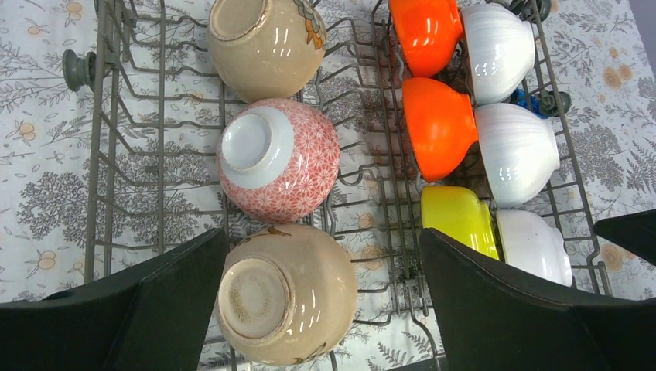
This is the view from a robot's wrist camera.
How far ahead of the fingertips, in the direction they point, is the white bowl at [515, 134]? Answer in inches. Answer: 6.6 inches.
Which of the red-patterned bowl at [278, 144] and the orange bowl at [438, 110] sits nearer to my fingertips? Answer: The red-patterned bowl.
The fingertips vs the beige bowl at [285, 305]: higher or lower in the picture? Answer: Higher.
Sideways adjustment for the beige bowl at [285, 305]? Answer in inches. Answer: Left 1.1 inches.
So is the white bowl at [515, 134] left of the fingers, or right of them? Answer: Right.
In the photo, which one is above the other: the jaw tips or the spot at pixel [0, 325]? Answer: The jaw tips.
